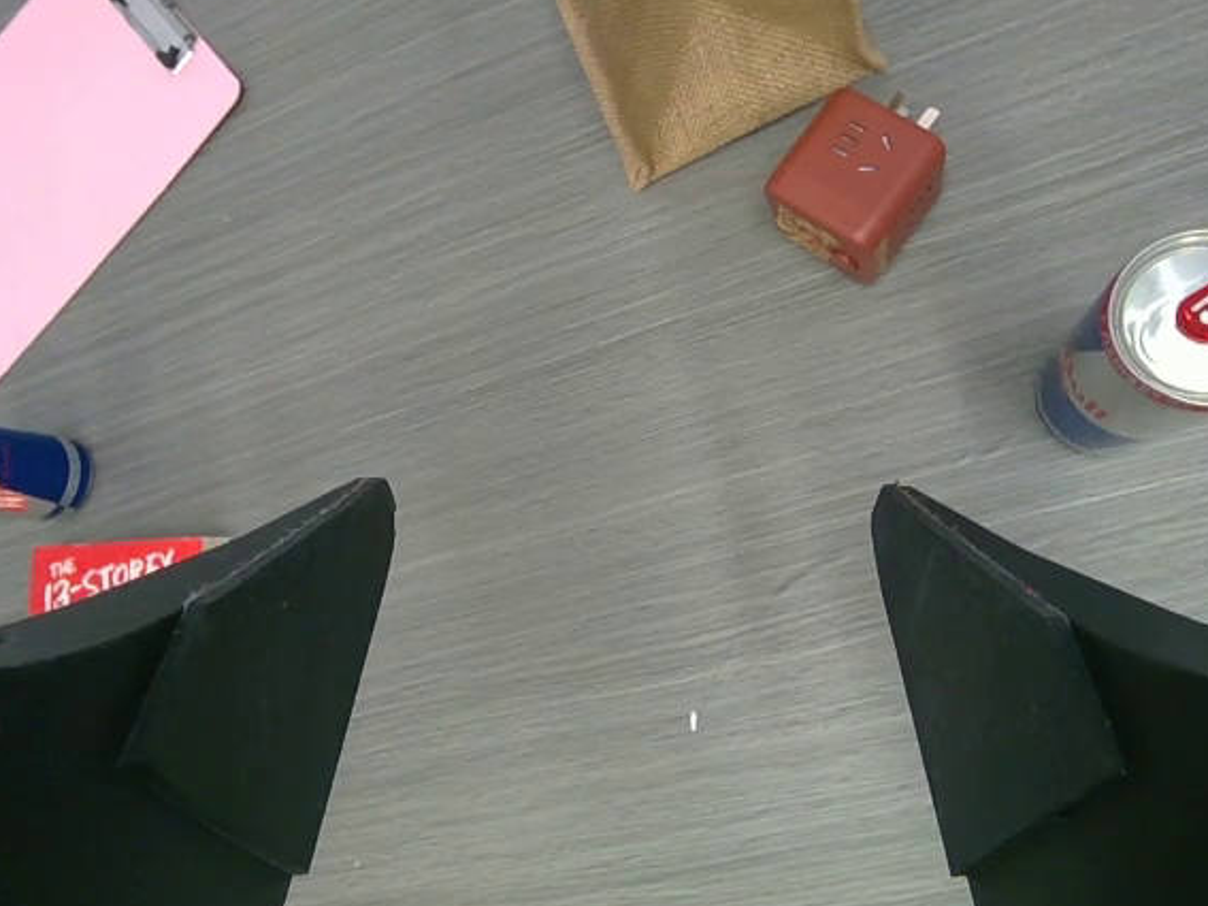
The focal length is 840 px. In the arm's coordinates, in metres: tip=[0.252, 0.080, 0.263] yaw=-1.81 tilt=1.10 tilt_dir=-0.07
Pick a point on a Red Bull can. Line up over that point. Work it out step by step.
Red Bull can: pixel (1181, 337)
Going straight down, the gripper lands at: (809, 553)
Gap right in the picture ≈ 0.123 m
Gap up in the picture ≈ 0.055 m
Picture right, in the arm's axes = (cos(yaw), sin(yaw)) = (cos(-1.81), sin(-1.81)) = (-0.237, -0.972)
Picture up, in the arm's axes = (-sin(yaw), cos(yaw)) = (0.972, -0.237)
Move = gap right × picture right + gap up × picture up = 0.123 × (-0.237, -0.972) + 0.055 × (0.972, -0.237) = (0.024, -0.133) m
Target = tip + move = (0.252, 0.080) + (0.024, -0.133) = (0.276, -0.053) m
Length of the move = √(0.024² + (-0.133)²) = 0.135 m
Lined up before moving (within 0.02 m)? 0.135 ≥ 0.02, so no
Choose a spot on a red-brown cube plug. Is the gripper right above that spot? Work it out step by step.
Red-brown cube plug: pixel (857, 182)
Going straight down, the gripper lands at: (809, 553)
Gap right in the picture ≈ 0.033 m
Gap up in the picture ≈ 0.149 m
Picture right, in the arm's axes = (cos(yaw), sin(yaw)) = (cos(-1.81), sin(-1.81)) = (-0.237, -0.972)
Picture up, in the arm's axes = (-sin(yaw), cos(yaw)) = (0.972, -0.237)
Move = gap right × picture right + gap up × picture up = 0.033 × (-0.237, -0.972) + 0.149 × (0.972, -0.237) = (0.137, -0.067) m
Target = tip + move = (0.252, 0.080) + (0.137, -0.067) = (0.389, 0.013) m
Length of the move = √(0.137² + (-0.067)²) = 0.153 m
Lined up (within 0.02 m)? 0.153 ≥ 0.02, so no
